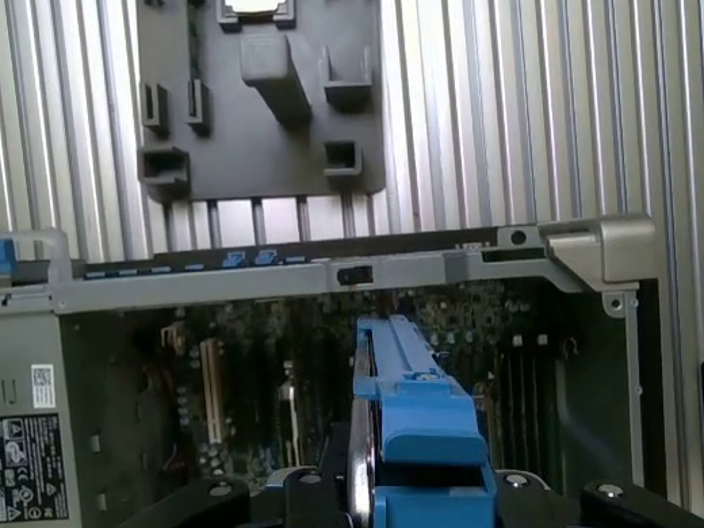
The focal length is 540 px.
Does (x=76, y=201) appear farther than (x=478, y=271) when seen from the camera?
Yes

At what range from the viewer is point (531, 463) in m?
0.451

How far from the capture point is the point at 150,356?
16.64 inches

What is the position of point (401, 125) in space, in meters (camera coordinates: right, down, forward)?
(0.042, -0.118, 0.462)

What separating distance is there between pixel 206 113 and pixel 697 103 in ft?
1.370

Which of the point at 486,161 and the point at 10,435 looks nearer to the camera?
the point at 10,435

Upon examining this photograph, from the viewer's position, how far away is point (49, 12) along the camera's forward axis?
46.5 cm

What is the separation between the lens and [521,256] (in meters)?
0.315

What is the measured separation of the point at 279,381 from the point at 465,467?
0.363 meters

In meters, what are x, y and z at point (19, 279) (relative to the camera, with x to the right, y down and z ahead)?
(-0.194, 0.009, 0.310)

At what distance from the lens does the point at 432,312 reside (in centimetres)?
45.0

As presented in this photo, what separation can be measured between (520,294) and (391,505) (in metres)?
0.377

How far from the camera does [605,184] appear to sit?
1.510 ft

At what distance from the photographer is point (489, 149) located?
18.16 inches

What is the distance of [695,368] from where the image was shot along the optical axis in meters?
0.470

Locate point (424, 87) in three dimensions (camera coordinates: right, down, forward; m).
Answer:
(0.062, -0.151, 0.462)

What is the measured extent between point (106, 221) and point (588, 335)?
1.312 ft

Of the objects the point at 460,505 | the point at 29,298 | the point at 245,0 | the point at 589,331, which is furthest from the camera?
the point at 245,0

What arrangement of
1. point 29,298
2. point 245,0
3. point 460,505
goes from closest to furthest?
point 460,505 < point 29,298 < point 245,0

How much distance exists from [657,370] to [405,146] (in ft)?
0.849

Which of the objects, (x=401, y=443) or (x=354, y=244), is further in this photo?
(x=354, y=244)

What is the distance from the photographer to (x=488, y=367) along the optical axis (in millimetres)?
452

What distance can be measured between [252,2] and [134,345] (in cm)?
29.1
